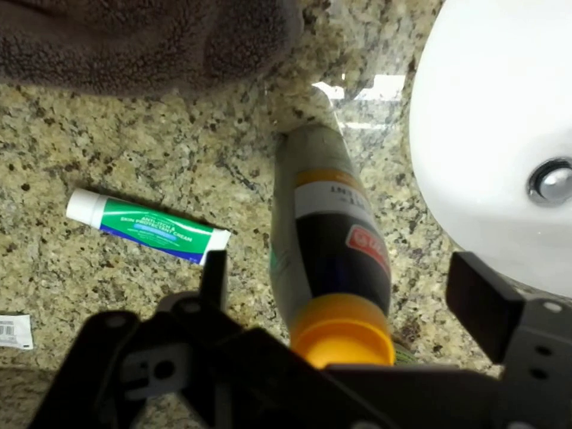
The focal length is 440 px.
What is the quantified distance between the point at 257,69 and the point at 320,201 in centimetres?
10.7

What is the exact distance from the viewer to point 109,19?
23.3 cm

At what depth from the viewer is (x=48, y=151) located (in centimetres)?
30.4

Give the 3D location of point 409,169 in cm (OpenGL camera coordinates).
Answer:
(8.5, 3.1, -31.0)

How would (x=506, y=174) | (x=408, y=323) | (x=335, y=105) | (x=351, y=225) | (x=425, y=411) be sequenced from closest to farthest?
1. (x=425, y=411)
2. (x=351, y=225)
3. (x=335, y=105)
4. (x=506, y=174)
5. (x=408, y=323)

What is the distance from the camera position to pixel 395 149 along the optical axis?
30.4 centimetres

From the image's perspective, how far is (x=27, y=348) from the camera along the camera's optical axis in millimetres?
385

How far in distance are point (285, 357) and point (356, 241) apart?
0.295 feet

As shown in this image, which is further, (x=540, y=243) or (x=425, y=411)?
(x=540, y=243)

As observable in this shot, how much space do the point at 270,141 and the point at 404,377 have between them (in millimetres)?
226

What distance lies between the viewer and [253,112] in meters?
0.292

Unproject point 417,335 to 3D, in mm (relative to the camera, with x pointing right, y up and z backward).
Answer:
(113, -105, -384)

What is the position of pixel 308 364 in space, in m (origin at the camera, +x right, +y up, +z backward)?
(0.005, -0.030, -0.088)

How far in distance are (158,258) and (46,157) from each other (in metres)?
0.111

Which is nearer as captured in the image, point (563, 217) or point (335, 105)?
point (335, 105)

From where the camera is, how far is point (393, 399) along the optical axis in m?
0.088

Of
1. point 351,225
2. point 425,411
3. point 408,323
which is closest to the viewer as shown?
point 425,411

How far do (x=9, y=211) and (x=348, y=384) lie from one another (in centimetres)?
33.0

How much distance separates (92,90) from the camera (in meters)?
0.225

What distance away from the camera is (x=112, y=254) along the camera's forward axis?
34.5 centimetres

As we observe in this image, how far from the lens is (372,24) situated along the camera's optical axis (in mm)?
268

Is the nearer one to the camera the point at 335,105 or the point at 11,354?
the point at 335,105

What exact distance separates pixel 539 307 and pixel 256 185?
21.9cm
